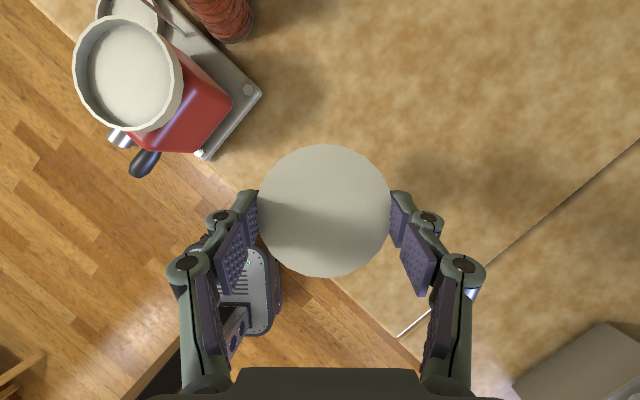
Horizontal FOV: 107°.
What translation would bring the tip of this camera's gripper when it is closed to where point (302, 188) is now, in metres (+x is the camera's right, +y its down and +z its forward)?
(-0.012, -0.016, -0.003)

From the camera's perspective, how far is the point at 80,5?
0.305 metres

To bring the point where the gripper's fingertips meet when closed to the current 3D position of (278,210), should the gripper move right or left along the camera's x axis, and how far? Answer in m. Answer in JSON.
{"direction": "left", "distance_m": 0.026}

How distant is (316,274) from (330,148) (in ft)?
0.247

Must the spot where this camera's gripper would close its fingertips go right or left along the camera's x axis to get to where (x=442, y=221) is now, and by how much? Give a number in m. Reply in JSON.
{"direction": "right", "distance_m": 0.056}

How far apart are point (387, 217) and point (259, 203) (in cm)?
7.5

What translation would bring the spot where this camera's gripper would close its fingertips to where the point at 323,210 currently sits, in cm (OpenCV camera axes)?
(0.0, -0.3, -0.1)

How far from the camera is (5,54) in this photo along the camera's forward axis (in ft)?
4.110

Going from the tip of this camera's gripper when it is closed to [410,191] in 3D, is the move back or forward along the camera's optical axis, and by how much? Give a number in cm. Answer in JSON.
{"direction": "forward", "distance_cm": 17.1}

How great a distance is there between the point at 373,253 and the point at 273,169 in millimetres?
77

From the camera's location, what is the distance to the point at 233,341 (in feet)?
3.090

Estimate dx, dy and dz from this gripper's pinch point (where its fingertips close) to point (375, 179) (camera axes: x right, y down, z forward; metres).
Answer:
(0.029, -0.021, -0.004)

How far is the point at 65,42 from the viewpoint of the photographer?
4.000 feet

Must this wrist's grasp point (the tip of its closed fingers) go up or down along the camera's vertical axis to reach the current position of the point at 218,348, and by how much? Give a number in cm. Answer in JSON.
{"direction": "down", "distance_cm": 3.2}

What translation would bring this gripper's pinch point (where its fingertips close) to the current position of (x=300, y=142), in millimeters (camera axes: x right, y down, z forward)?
(-28, -84, 172)

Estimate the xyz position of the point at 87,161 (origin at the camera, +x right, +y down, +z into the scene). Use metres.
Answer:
(-1.282, -0.212, 1.315)

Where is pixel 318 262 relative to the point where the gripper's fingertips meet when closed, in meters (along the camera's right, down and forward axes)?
(-0.003, 0.028, 0.004)

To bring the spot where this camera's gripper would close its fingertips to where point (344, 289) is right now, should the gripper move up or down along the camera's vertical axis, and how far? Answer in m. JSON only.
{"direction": "down", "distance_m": 0.119}

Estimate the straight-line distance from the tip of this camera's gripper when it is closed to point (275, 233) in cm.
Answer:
3.0

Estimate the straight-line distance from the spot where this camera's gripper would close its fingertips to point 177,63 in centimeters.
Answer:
18.8
